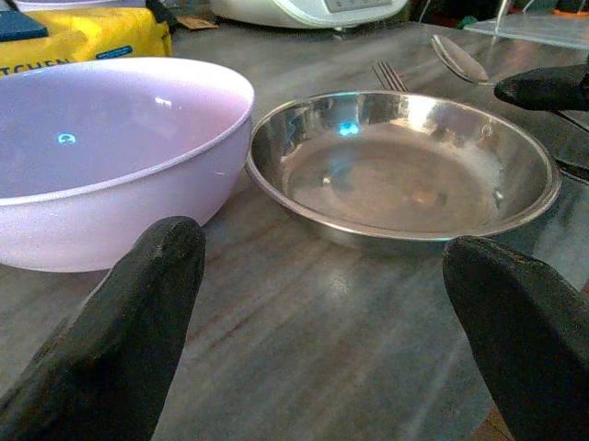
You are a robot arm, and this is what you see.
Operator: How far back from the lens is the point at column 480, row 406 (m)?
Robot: 0.120
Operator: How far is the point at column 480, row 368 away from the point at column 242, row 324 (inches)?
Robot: 3.4
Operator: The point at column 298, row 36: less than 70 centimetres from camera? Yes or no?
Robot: Yes
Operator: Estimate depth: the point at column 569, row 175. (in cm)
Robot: 22.4
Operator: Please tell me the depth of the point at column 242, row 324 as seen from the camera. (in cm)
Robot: 14.2
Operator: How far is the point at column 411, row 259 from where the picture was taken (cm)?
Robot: 16.9
